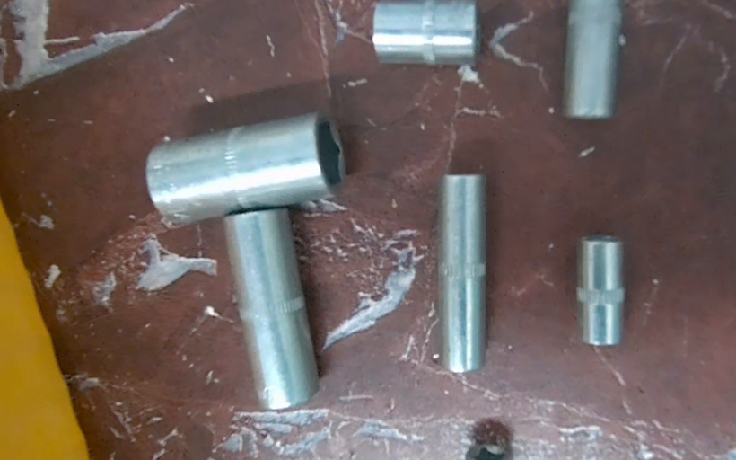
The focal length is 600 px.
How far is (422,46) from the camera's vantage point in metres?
0.14

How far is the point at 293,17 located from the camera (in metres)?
0.17

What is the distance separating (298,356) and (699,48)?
122 mm

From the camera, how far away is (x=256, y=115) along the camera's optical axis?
0.17 metres

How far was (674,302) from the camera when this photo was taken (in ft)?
0.47

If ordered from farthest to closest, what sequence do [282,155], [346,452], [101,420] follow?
[101,420]
[346,452]
[282,155]

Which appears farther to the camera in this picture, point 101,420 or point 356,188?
point 101,420

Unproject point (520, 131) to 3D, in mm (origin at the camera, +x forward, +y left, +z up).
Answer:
(151, -39, 23)

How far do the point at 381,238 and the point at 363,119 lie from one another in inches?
1.16

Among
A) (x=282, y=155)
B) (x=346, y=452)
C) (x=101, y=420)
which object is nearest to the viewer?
(x=282, y=155)

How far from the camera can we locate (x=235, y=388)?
0.18 meters

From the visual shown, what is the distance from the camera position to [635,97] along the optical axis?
0.466ft

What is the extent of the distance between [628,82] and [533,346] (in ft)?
0.22

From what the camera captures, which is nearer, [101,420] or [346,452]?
[346,452]

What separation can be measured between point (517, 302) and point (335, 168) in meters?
0.06

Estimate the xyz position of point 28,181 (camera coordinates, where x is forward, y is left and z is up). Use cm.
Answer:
(19.3, 10.0, 1.3)

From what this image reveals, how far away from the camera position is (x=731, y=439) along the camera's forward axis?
5.61 inches

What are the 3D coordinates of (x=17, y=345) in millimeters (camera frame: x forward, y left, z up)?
(178, 96, -30)

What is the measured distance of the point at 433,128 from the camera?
0.516 ft

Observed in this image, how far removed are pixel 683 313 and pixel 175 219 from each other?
131mm

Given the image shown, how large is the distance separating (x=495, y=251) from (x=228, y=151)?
7.1 cm

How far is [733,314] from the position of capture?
0.458 ft
